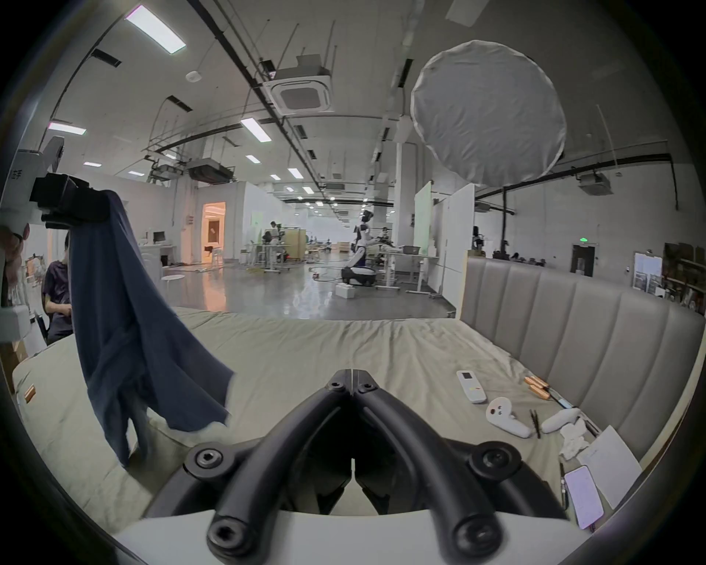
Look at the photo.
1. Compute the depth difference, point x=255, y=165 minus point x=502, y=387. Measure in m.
5.91 m.
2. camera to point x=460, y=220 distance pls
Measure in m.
2.66 m.
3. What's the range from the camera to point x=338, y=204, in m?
6.88 m.
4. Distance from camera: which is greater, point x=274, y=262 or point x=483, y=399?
Point x=274, y=262.
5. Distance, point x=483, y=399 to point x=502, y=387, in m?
0.11 m.
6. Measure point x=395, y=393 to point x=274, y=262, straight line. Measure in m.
6.02 m.
